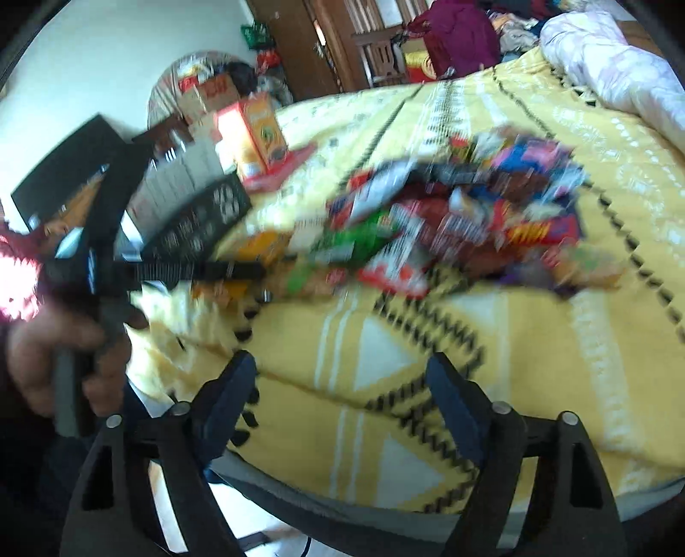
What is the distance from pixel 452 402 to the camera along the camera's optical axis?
80 mm

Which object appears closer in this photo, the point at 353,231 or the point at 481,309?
the point at 481,309

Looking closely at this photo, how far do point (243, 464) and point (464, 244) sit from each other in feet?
0.624

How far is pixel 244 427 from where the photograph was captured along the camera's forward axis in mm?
140

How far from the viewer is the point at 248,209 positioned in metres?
0.376

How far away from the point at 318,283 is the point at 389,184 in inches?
3.88

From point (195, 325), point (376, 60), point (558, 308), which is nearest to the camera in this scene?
point (558, 308)

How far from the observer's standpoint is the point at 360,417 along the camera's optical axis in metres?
0.126

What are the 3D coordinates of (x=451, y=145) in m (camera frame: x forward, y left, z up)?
(0.238, -0.119, 0.151)

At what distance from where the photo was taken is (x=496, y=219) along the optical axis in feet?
0.574

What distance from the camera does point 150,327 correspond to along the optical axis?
0.780 feet

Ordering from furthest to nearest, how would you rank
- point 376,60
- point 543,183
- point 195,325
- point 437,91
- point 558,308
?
point 376,60 > point 437,91 > point 195,325 > point 543,183 > point 558,308

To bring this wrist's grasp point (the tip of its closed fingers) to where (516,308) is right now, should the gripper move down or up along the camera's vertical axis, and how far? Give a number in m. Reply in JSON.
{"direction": "up", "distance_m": 0.023}

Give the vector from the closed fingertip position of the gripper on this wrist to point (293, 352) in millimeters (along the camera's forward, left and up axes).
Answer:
(28, 31, -5)

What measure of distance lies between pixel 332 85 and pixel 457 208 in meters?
2.554

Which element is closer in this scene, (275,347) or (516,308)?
(516,308)

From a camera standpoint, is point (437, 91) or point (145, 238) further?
point (437, 91)

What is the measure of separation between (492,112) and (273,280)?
574 millimetres

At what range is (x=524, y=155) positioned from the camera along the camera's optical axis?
176mm

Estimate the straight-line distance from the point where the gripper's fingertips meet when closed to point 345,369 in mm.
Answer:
13

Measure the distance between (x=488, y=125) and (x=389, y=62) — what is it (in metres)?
1.709

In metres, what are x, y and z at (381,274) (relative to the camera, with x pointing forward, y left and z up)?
(0.175, -0.027, 0.007)

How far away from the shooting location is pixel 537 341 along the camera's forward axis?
11.1 centimetres

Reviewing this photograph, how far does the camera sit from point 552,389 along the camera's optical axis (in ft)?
0.302

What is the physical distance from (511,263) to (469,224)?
43mm

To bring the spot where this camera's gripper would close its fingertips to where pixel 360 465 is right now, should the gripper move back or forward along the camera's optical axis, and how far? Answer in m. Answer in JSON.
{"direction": "back", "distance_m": 0.019}

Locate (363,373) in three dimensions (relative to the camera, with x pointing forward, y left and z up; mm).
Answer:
(134, -12, -47)
